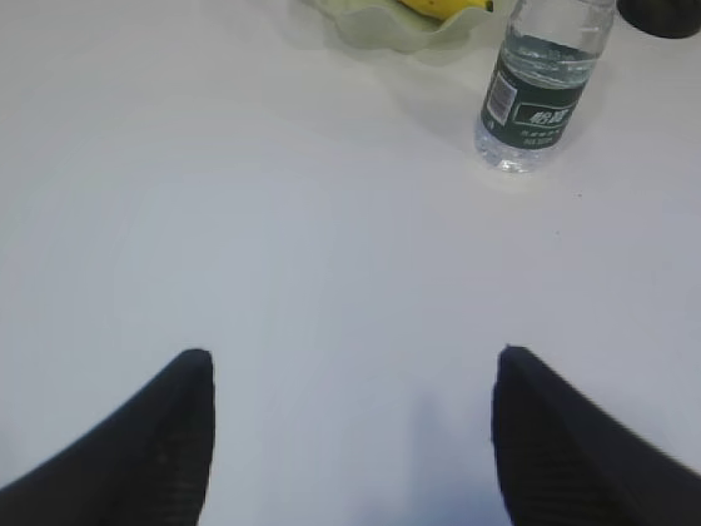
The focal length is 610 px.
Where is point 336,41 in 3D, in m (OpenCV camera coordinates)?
(-0.012, -0.189, 0.517)

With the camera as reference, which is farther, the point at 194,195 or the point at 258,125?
the point at 258,125

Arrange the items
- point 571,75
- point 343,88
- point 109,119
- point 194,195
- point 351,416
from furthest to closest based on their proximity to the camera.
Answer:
point 343,88 > point 109,119 > point 194,195 > point 571,75 > point 351,416

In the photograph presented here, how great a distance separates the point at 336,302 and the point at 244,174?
12.0 centimetres

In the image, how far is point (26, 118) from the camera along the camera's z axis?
44.3 centimetres

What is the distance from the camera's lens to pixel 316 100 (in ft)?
1.56

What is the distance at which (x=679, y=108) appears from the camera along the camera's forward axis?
50.1 cm

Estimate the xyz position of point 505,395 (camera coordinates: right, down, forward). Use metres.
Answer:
(0.028, 0.024, 0.113)

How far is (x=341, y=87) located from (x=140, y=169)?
0.556 feet

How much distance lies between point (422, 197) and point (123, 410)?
0.35m

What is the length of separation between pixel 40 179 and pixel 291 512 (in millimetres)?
273

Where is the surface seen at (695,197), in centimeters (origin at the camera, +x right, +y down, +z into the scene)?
(24.7, -4.8, 44.7)

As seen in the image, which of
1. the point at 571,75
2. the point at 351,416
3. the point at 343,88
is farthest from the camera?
the point at 343,88

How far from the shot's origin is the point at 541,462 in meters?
0.10

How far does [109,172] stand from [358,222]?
175mm

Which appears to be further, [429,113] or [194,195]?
[429,113]

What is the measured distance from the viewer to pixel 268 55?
1.643ft

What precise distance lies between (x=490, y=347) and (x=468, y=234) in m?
0.08

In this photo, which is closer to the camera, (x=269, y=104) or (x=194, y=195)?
(x=194, y=195)

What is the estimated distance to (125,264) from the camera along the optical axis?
15.04 inches

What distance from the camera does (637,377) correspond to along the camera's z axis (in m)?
0.37

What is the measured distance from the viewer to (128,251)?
0.39m

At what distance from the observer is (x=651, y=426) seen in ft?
1.15
